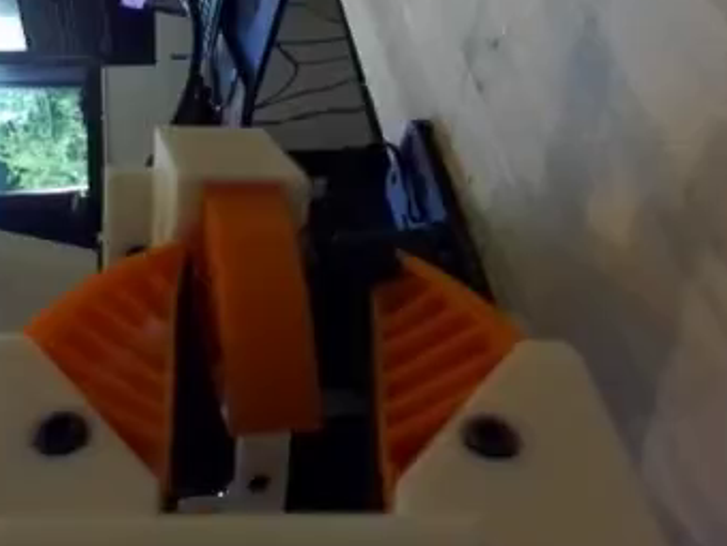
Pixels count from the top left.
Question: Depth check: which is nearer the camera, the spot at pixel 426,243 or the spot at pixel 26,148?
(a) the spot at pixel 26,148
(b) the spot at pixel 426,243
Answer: (b) the spot at pixel 426,243

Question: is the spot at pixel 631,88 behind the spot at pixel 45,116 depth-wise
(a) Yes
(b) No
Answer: (b) No

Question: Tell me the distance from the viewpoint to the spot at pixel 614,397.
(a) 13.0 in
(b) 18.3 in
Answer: (a) 13.0 in

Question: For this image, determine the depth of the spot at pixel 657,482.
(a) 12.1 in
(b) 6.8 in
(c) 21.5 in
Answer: (a) 12.1 in

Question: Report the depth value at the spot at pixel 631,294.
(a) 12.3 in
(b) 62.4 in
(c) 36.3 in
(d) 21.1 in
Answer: (a) 12.3 in

